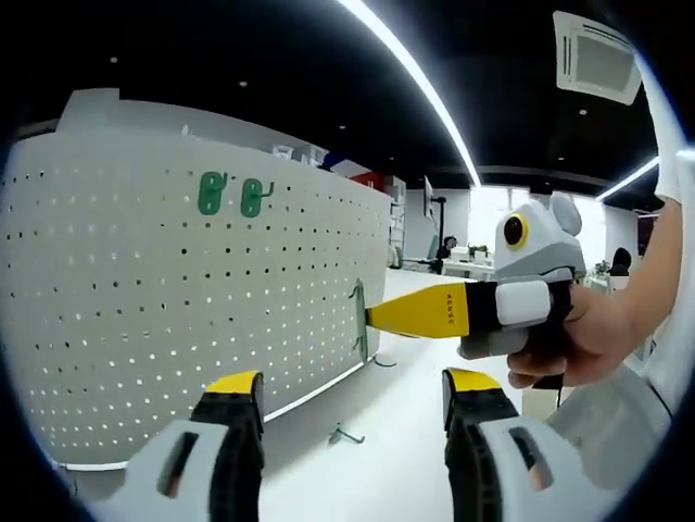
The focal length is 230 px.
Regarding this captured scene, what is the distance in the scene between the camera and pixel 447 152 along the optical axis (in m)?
3.69

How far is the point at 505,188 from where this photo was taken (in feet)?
14.72

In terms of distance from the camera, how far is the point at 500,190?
4555 millimetres

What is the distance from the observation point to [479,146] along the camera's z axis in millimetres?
3212

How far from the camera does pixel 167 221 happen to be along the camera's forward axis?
162 millimetres

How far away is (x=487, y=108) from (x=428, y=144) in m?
1.45

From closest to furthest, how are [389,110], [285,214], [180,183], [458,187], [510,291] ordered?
[510,291] < [180,183] < [285,214] < [389,110] < [458,187]

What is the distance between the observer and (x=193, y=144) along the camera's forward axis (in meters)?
0.16

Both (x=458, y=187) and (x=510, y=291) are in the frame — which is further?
(x=458, y=187)

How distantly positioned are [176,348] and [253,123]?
129.88 inches

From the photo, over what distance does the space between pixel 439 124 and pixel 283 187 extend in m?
3.56

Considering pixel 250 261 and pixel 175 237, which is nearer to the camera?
pixel 175 237

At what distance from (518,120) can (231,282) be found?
3.74m

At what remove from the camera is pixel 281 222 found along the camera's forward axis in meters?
0.27

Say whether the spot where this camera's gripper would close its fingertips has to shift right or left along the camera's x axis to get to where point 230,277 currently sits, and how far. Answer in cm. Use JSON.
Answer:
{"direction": "left", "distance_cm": 12.9}

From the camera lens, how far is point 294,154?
2.56 m

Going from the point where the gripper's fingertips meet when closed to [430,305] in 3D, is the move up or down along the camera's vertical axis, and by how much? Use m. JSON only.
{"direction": "up", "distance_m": 0.032}

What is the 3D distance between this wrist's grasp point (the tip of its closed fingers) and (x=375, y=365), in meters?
0.40

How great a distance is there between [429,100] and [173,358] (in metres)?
2.73

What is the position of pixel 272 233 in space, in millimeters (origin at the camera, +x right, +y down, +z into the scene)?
(-95, -40, 264)

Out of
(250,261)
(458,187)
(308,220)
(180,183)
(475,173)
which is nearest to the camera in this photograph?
(180,183)

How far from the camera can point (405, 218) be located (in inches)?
211.91

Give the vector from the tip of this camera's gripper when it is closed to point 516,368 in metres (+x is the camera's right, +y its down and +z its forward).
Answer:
(0.128, 0.027, 0.004)

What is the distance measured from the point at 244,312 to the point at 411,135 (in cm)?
388.6

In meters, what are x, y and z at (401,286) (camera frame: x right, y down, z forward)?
(0.299, 0.121, 1.348)

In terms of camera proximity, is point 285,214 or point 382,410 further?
point 382,410

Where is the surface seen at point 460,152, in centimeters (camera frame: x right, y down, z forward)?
(180.5, -186.2, 313.6)
